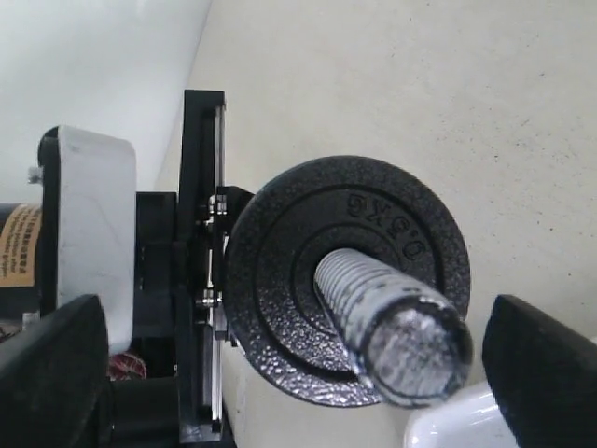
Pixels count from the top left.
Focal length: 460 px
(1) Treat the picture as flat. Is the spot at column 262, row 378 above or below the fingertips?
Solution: Below
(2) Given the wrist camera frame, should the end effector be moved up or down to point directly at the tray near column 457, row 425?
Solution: Down
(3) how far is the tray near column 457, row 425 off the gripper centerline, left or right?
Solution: Right by 9.7 cm
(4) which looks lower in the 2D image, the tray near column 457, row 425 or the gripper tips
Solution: The tray near column 457, row 425
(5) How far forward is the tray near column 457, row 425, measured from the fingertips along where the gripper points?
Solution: 10.9 cm
